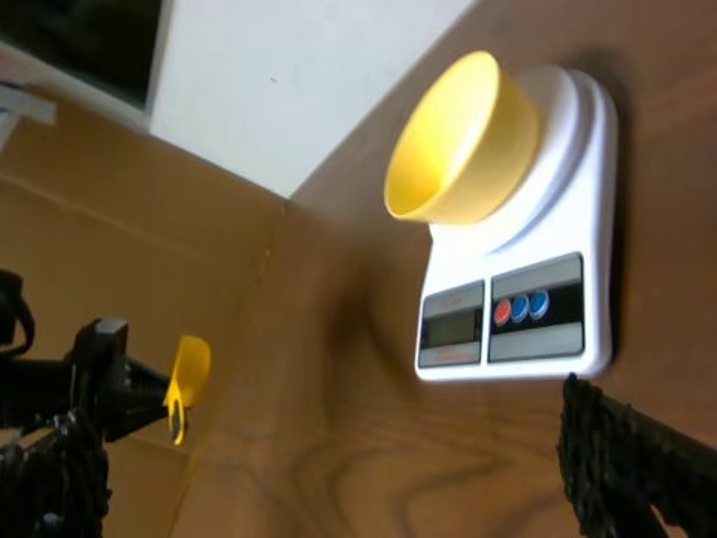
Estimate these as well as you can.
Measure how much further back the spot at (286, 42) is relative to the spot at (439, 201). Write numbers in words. four hundred twenty-nine millimetres
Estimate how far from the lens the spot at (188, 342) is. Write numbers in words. four hundred eleven millimetres
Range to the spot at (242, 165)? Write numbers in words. one thousand seventy millimetres
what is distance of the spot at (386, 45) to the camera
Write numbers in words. six hundred eighty-seven millimetres
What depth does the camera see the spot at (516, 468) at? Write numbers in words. two hundred seventy-three millimetres
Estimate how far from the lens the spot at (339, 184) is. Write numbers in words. eight hundred four millimetres
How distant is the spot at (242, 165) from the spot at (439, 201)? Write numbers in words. eight hundred fifty-five millimetres
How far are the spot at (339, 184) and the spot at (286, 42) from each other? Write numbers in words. two hundred thirty-two millimetres
